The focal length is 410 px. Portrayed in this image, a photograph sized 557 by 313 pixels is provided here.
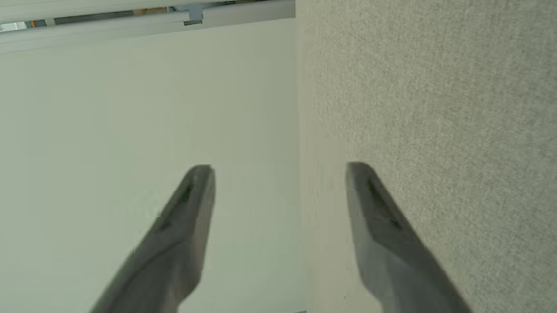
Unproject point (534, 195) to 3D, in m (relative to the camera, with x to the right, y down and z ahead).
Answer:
(0.097, 0.015, 0.158)

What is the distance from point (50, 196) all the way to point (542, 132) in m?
0.901

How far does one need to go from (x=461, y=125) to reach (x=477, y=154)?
0.016 m

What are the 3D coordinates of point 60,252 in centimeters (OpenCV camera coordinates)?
(-49.4, 21.8, 91.4)

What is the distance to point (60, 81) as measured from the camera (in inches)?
28.93

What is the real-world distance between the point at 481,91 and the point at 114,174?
2.654 feet

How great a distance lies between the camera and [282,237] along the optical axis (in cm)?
109.3

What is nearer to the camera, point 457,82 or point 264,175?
point 457,82

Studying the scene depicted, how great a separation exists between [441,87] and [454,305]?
0.491 ft

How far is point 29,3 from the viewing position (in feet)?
2.179

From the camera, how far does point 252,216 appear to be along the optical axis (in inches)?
40.46

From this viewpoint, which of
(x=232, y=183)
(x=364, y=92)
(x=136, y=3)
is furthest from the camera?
(x=232, y=183)

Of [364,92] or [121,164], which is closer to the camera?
[364,92]

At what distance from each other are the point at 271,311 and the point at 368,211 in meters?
1.235

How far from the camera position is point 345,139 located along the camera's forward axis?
1.140 ft

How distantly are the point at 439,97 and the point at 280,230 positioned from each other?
0.907 m

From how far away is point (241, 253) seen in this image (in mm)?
1086

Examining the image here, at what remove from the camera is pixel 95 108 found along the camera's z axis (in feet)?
2.548

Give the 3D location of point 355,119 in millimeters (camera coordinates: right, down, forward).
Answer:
(59, -29, 316)

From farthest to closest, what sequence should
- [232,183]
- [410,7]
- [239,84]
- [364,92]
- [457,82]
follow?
[232,183], [239,84], [364,92], [410,7], [457,82]

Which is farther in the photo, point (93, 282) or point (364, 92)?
point (93, 282)

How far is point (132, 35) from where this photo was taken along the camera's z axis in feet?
2.375

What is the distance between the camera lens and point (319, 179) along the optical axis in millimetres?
463
